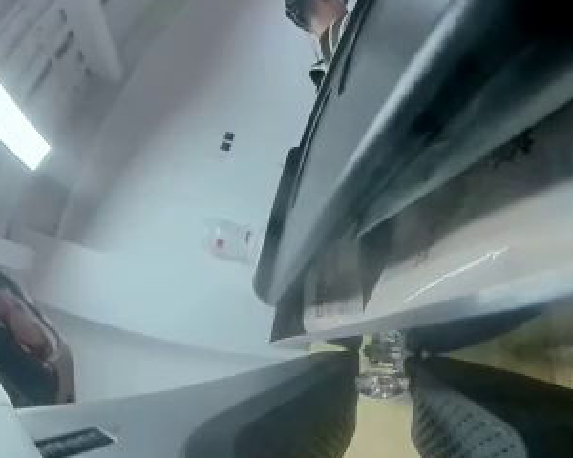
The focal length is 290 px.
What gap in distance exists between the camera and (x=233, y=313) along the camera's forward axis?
362.1cm

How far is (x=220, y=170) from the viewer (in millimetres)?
3807

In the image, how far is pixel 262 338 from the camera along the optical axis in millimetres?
3636

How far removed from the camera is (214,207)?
12.321 feet

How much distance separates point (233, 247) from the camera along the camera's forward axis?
374.2 centimetres

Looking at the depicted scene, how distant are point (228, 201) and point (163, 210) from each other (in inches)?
31.26

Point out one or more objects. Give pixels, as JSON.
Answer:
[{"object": "small clear knob", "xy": [381, 365]}]

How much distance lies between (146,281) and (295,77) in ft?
11.19

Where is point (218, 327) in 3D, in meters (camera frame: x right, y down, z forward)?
(-0.844, 1.170, 3.564)

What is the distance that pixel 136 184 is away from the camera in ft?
11.79

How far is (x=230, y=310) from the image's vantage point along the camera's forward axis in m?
3.62

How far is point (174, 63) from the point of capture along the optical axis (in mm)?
3808

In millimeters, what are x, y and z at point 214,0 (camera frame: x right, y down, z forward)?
(-1350, -3482, 3975)

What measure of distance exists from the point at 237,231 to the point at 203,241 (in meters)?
0.43

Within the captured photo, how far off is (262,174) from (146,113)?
1.73 meters
